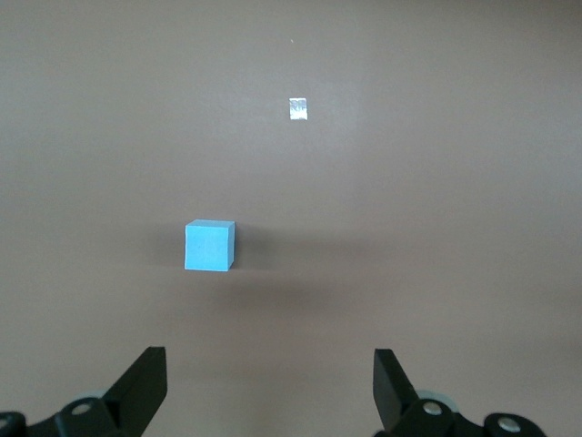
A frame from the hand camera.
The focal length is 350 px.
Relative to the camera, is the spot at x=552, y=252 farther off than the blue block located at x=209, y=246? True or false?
True.
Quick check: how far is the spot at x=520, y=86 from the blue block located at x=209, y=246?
About 505 millimetres.
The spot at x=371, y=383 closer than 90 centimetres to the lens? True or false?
True.
